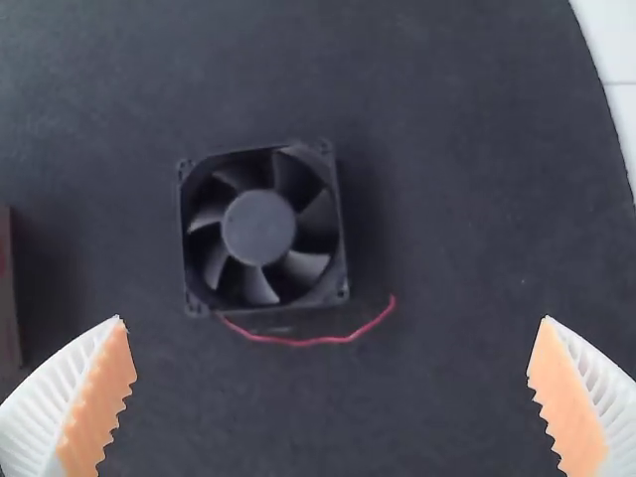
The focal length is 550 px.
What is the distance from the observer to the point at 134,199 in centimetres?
34.2

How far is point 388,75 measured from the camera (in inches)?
13.50

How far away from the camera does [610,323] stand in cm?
31.2

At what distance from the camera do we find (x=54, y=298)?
0.34 m

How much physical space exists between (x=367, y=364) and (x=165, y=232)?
150 mm

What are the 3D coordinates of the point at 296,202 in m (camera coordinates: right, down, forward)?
(-0.016, -0.027, 0.304)

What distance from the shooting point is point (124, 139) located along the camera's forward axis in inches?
13.69

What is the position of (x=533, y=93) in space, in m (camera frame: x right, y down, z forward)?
(0.141, -0.107, 0.336)

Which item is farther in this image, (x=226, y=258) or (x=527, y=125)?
(x=527, y=125)

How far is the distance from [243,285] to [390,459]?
0.14m

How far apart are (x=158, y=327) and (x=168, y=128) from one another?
13.1 centimetres

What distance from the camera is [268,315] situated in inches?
12.83

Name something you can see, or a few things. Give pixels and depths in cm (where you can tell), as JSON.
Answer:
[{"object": "fan", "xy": [263, 229], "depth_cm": 30.1}, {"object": "thin red wire", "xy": [336, 340]}]

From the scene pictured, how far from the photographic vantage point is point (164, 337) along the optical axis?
0.33 m

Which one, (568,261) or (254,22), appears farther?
(254,22)

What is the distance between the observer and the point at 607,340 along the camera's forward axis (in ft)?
1.02

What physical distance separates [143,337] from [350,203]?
156mm

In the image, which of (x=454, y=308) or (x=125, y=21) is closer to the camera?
(x=454, y=308)
